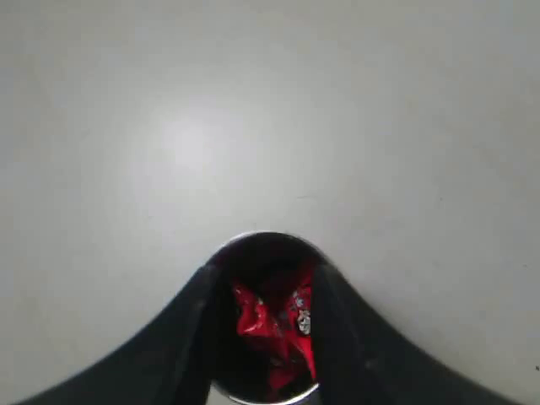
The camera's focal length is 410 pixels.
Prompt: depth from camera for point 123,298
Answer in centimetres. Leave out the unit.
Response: 26.8

